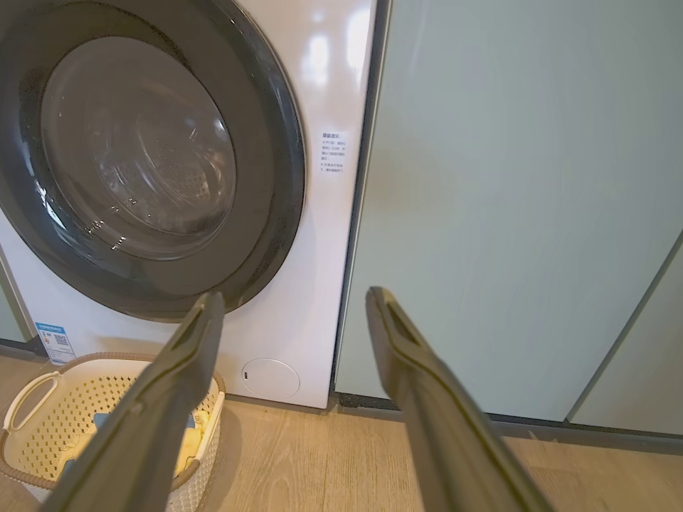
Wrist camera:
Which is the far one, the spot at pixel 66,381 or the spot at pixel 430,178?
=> the spot at pixel 66,381
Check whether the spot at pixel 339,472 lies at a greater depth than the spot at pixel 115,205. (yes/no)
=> yes
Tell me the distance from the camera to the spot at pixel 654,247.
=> approx. 49.5 cm
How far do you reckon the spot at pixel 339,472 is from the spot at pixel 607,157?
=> approx. 60.7 cm
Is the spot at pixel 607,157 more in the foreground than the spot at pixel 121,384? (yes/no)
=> yes
